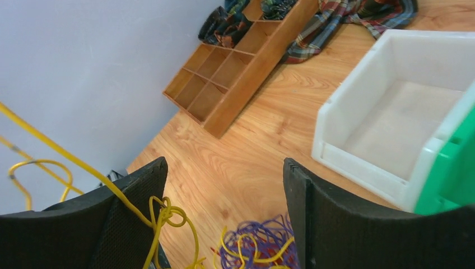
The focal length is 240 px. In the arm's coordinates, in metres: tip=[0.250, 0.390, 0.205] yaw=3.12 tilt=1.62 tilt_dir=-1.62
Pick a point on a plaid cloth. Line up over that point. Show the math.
Plaid cloth: at (381, 14)
Spot straight below the gripper: (319, 252)
Gap right in the image ≈ 0.205 m
Gap up in the image ≈ 0.359 m
Image right, in the arm's axes = (cos(yaw), sin(yaw)) = (cos(3.12), sin(3.12)) = (-1.000, 0.022)
Image up, in the arm's axes = (-sin(yaw), cos(yaw)) = (-0.022, -1.000)
Move = gap right × image right + gap up × image up = 0.205 × (-1.000, 0.022) + 0.359 × (-0.022, -1.000) = (-0.213, -0.354) m
Target = tip + move = (0.250, 0.390) + (-0.213, -0.354) = (0.037, 0.036) m
Distance to move = √((-0.213)² + (-0.354)²) = 0.413 m
Lined up to begin with (within 0.02 m)? 0.413 ≥ 0.02, so no
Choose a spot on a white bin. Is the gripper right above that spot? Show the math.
White bin: at (393, 113)
Spot straight below the gripper: (319, 252)
Gap right in the image ≈ 0.136 m
Gap up in the image ≈ 0.148 m
Image right, in the arm's axes = (cos(yaw), sin(yaw)) = (cos(3.12), sin(3.12)) = (-1.000, 0.022)
Image up, in the arm's axes = (-sin(yaw), cos(yaw)) = (-0.022, -1.000)
Move = gap right × image right + gap up × image up = 0.136 × (-1.000, 0.022) + 0.148 × (-0.022, -1.000) = (-0.139, -0.145) m
Target = tip + move = (0.250, 0.390) + (-0.139, -0.145) = (0.111, 0.245) m
Distance to move = √((-0.139)² + (-0.145)²) = 0.201 m
Lined up (within 0.02 m)? 0.201 ≥ 0.02, so no
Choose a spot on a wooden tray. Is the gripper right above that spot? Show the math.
Wooden tray: at (213, 86)
Spot straight below the gripper: (319, 252)
Gap right in the image ≈ -0.138 m
Gap up in the image ≈ 0.351 m
Image right, in the arm's axes = (cos(yaw), sin(yaw)) = (cos(3.12), sin(3.12)) = (-1.000, 0.022)
Image up, in the arm's axes = (-sin(yaw), cos(yaw)) = (-0.022, -1.000)
Move = gap right × image right + gap up × image up = -0.138 × (-1.000, 0.022) + 0.351 × (-0.022, -1.000) = (0.130, -0.354) m
Target = tip + move = (0.250, 0.390) + (0.130, -0.354) = (0.380, 0.036) m
Distance to move = √(0.130² + (-0.354)²) = 0.377 m
Lined up (within 0.02 m)? 0.377 ≥ 0.02, so no
